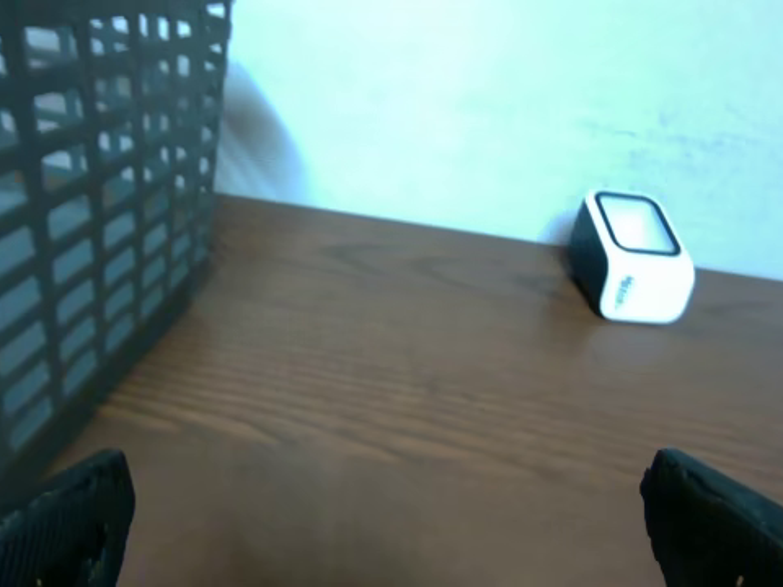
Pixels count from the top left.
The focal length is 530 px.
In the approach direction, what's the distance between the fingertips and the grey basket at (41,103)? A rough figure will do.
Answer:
13 centimetres
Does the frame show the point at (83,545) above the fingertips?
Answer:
no
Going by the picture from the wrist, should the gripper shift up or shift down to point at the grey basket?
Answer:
up
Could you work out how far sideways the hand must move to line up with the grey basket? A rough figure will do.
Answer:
left by 13 centimetres
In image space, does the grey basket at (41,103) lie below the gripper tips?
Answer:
no
